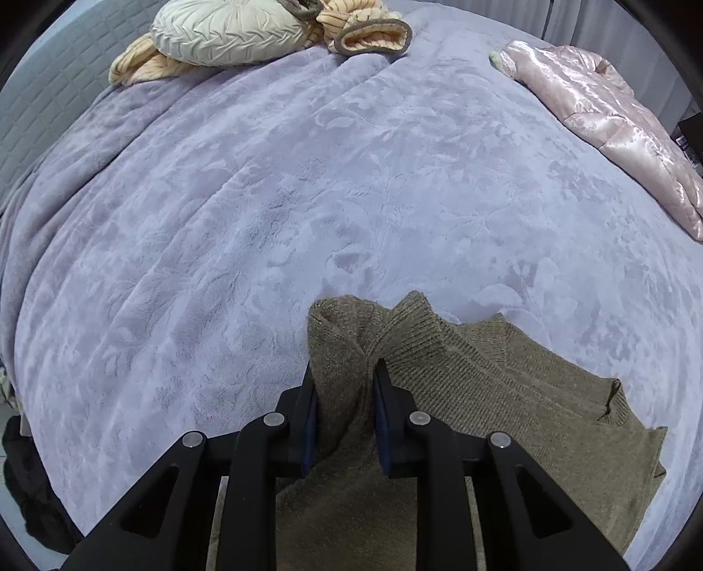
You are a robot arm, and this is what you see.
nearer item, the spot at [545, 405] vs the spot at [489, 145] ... spot at [545, 405]
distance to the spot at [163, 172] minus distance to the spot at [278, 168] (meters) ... 0.047
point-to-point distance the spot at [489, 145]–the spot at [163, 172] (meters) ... 0.379
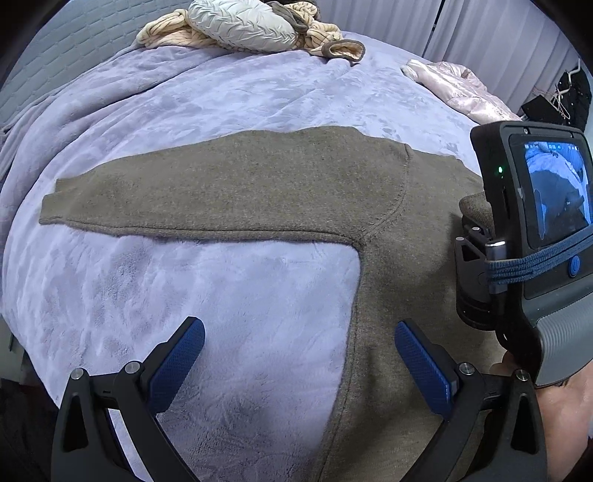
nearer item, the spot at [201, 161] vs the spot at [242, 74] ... spot at [201, 161]
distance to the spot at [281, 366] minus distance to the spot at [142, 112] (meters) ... -0.122
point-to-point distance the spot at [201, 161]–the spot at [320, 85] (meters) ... 0.278
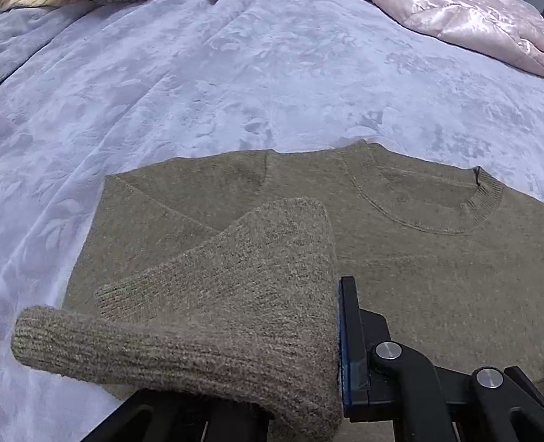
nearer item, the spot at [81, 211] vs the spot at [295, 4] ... spot at [81, 211]
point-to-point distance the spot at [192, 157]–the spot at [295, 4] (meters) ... 0.405
